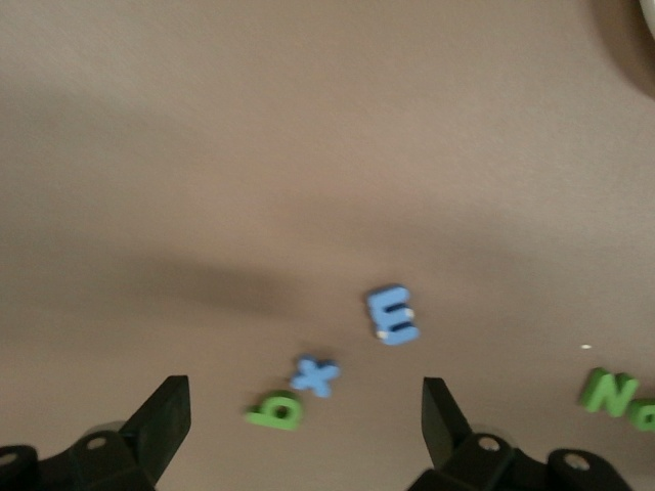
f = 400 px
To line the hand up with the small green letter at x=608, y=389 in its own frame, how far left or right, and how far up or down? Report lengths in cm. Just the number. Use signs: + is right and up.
20.7, -4.6
